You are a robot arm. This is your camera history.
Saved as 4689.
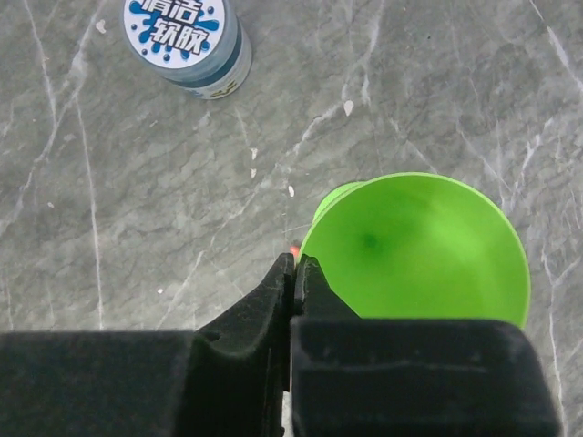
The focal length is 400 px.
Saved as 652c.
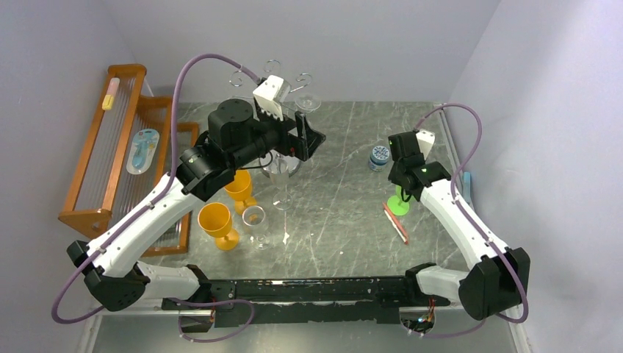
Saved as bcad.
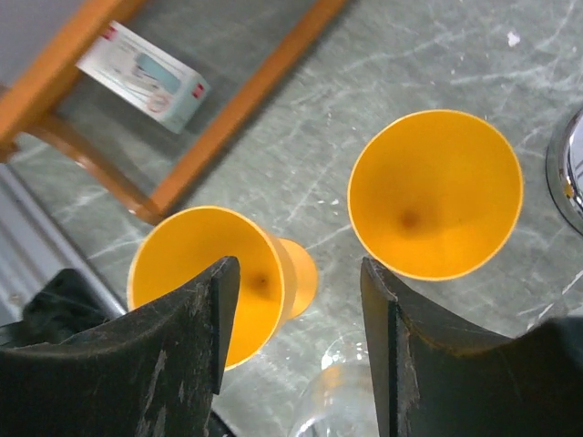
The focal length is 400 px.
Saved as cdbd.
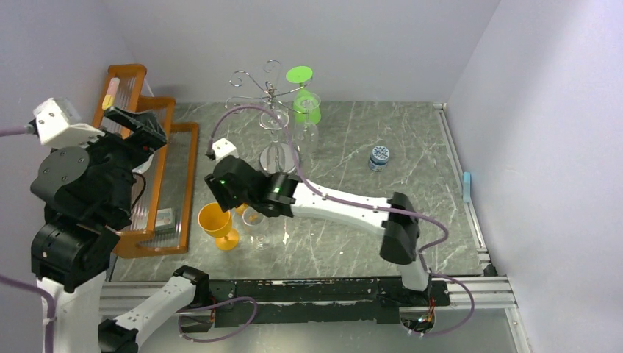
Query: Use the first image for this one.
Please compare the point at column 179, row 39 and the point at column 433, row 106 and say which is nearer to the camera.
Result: point at column 179, row 39
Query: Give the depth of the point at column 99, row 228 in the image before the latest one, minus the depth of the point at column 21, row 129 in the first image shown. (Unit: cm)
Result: 9.1
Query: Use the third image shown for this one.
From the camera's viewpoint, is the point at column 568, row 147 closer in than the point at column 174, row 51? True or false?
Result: true
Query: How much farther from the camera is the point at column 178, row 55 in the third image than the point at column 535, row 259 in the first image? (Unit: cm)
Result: 12.2
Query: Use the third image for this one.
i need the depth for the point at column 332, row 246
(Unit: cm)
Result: 35.8
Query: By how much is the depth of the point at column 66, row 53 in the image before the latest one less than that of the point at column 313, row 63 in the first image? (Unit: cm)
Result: 4.5
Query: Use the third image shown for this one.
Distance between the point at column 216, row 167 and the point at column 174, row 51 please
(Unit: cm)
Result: 13.2
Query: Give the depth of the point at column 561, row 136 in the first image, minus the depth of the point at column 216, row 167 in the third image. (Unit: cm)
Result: -11.0
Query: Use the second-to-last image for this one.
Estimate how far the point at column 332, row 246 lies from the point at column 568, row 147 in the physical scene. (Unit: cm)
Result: 21.6
